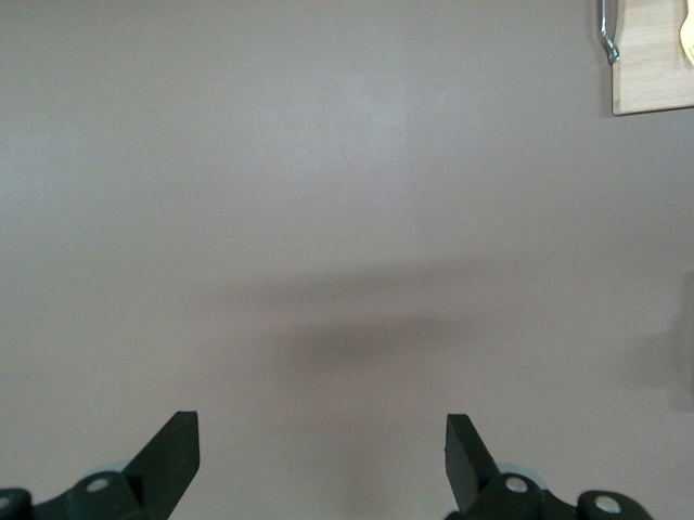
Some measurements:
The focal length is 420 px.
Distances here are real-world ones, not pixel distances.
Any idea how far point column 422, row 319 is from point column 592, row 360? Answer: 24.2 cm.
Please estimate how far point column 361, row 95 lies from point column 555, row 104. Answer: 23.9 cm.
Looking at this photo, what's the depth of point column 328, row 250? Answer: 55.3 cm.
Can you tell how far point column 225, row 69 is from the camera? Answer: 51.5 cm.
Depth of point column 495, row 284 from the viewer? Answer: 55.6 cm.
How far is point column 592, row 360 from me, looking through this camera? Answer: 57.2 cm.
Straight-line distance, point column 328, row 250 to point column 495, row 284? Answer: 22.5 cm.
